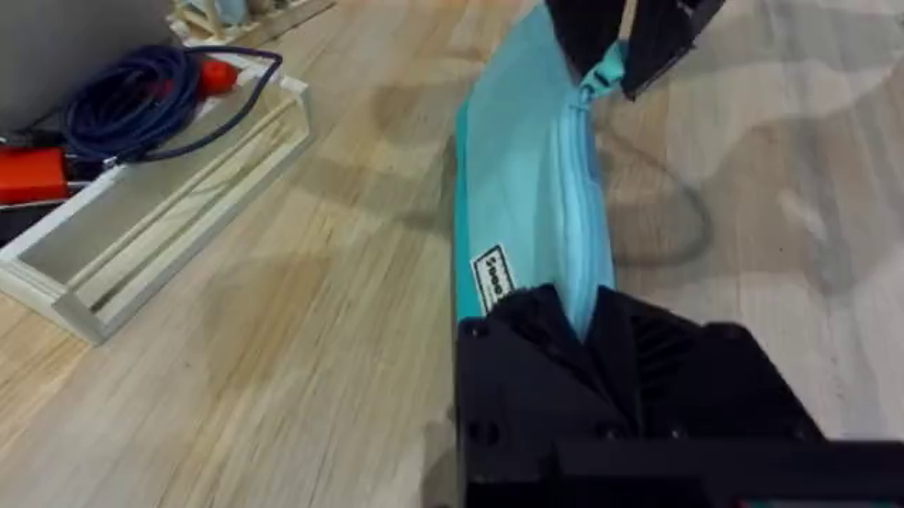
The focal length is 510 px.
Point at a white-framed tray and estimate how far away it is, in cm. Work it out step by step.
Position in the image: (157, 199)
Opposite edges: (136, 164), (199, 250)
Apparent span = sqrt((199 - 136)^2 + (250 - 164)^2) = 107 px
Actual span: about 5.5 cm
Distance from the camera = focal length * actual span / apparent span = 510 * 5.5 / 107 = 26.2 cm
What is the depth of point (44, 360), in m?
0.248
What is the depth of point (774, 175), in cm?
35.5
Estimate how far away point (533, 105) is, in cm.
22.4
